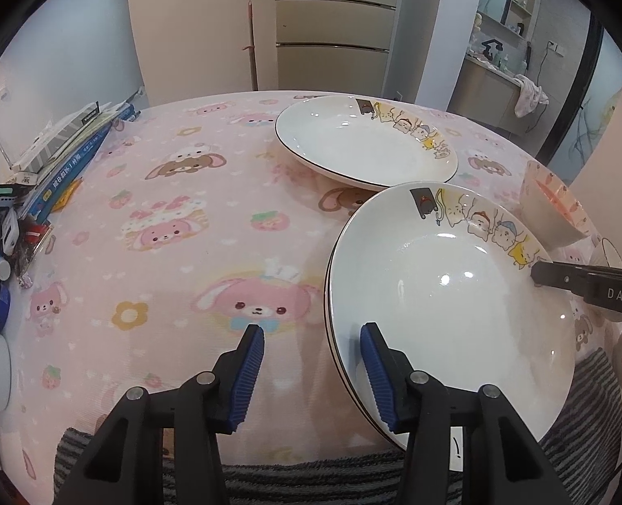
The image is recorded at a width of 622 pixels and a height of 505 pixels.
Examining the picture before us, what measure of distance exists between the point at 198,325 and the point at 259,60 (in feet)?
4.739

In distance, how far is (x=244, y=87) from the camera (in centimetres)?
124.8

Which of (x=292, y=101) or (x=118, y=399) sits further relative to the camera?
(x=292, y=101)

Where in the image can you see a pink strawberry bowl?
(553,210)

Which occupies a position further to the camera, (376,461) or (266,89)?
(266,89)

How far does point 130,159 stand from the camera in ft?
0.868

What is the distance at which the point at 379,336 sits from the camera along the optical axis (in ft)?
0.334

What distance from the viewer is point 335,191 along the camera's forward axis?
0.228m

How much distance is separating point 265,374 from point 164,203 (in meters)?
0.186

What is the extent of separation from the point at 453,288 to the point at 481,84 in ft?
5.342

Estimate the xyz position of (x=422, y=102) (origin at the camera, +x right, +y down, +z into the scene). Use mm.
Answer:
(654, -895, 1181)

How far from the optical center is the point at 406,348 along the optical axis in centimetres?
14.0

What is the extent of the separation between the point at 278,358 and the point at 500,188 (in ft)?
1.122

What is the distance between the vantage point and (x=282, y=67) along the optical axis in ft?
3.027

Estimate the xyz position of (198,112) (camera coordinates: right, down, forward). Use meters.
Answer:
(-0.184, -0.234, 0.337)

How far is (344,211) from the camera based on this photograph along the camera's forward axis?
21.3 cm

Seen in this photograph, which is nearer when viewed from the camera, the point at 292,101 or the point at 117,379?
the point at 117,379

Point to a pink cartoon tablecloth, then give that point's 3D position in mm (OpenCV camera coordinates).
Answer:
(190, 235), at (-101, -15, 192)

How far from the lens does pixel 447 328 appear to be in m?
0.150
